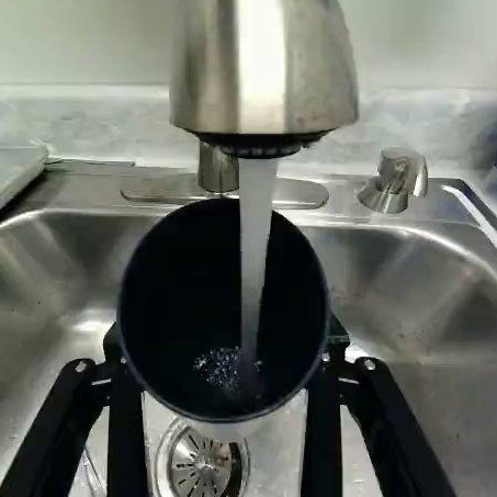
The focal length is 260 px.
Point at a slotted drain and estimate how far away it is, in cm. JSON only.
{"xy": [200, 462], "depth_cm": 31.9}
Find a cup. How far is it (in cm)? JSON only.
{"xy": [180, 267], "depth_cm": 14.5}
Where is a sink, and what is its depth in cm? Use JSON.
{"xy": [4, 311], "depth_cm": 31.0}
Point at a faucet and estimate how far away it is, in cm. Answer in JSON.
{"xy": [264, 58], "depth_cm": 5.9}
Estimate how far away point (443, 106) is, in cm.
30.8
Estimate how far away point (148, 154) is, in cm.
38.8
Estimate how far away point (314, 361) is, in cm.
10.2
